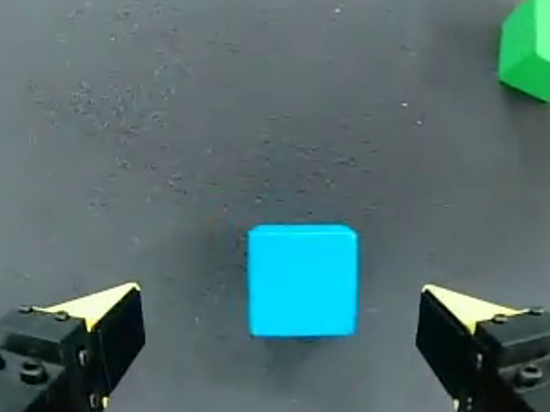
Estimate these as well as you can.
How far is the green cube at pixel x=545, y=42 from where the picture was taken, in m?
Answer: Approximately 0.111 m.
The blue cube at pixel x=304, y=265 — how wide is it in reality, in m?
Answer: About 0.030 m.
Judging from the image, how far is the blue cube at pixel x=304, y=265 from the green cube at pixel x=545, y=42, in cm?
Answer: That's roughly 11.5 cm.
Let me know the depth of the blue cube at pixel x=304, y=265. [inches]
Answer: Looks like 4.1 in.
